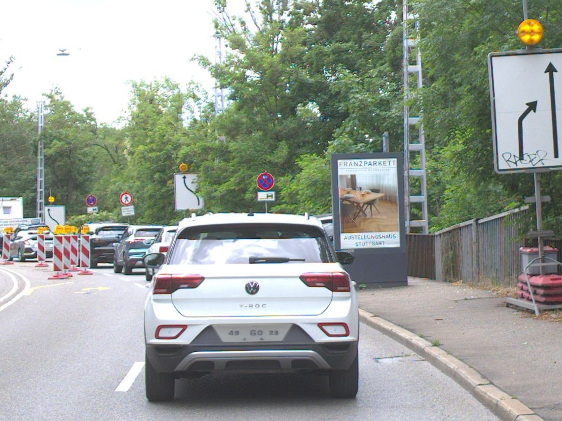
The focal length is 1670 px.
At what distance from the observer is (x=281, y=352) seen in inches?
502

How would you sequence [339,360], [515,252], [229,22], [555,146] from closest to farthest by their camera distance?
[339,360] < [555,146] < [515,252] < [229,22]

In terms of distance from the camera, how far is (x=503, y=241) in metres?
29.3

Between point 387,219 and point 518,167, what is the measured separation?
9873 millimetres

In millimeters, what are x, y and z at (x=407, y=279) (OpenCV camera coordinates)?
(2439, 1314, 32068)

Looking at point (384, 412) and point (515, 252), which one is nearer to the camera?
point (384, 412)

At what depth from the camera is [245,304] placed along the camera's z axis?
42.2 feet

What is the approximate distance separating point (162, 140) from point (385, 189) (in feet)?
158

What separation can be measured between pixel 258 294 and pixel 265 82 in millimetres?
51105

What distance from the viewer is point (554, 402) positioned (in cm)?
1223

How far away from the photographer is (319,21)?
231 ft

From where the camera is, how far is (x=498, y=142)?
24.8 meters

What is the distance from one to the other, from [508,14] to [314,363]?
10732mm

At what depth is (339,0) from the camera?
221 feet

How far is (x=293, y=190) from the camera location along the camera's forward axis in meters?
62.7

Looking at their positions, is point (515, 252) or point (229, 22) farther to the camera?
point (229, 22)

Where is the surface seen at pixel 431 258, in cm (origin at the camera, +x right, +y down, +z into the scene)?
(325, 104, 3592)

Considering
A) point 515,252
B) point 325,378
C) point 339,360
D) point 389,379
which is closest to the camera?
point 339,360

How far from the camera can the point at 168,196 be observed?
255ft

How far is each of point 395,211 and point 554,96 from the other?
10042 mm

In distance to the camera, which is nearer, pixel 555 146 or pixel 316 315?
pixel 316 315

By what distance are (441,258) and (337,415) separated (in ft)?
73.1

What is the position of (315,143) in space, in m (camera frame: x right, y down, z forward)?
(1.42, -2.74, 68.74)
